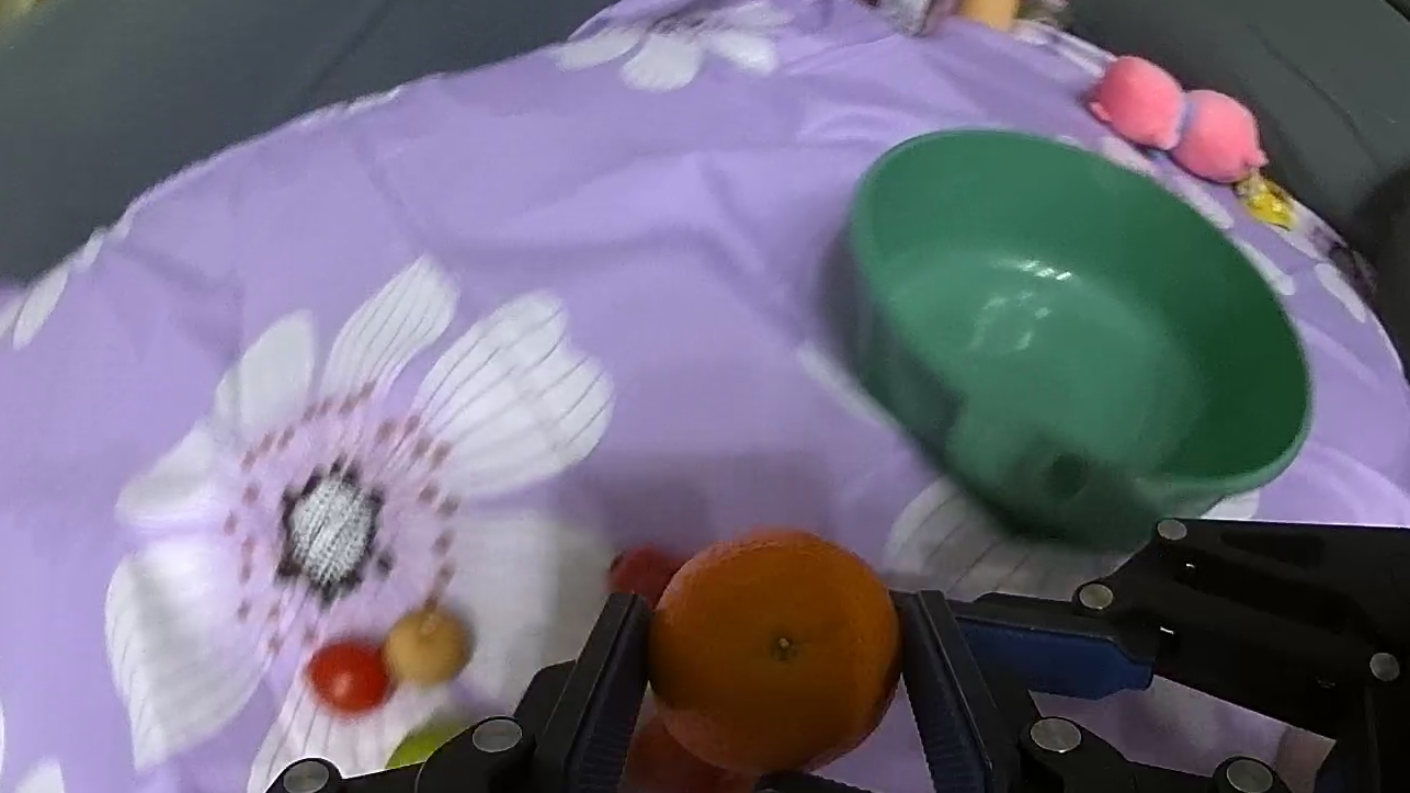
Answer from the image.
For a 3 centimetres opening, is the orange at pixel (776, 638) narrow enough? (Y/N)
N
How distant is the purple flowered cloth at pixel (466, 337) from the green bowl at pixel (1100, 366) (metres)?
approximately 0.285 metres
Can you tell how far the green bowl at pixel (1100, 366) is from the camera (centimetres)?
approximately 30.6 centimetres
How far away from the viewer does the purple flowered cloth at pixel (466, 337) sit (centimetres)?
approximately 23.7 centimetres
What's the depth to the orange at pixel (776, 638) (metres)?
approximately 0.100 metres
